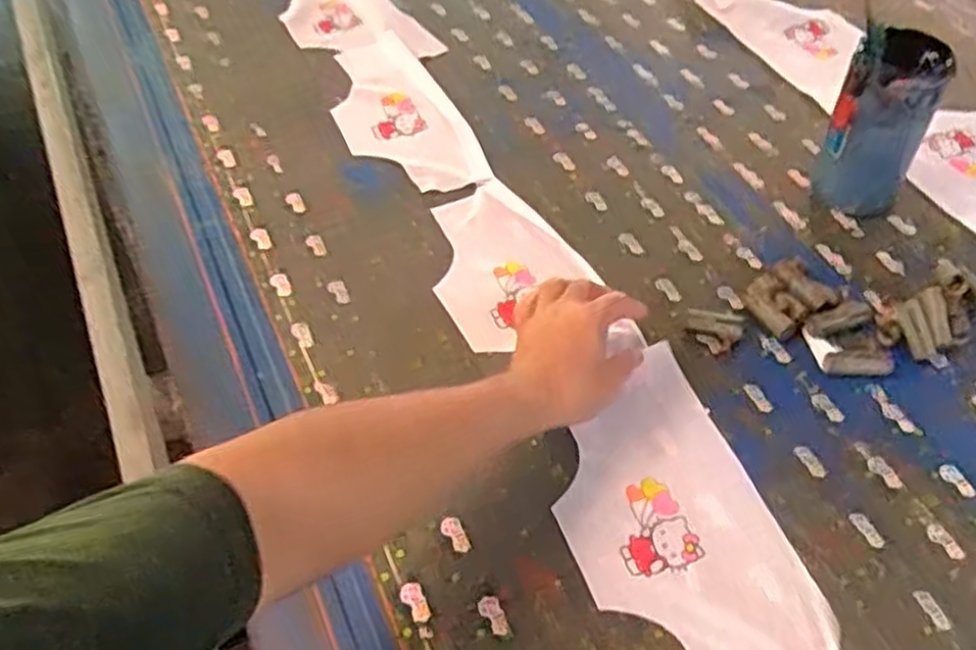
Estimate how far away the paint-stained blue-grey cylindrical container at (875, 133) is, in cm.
79.3
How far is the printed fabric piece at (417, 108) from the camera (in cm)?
93.5
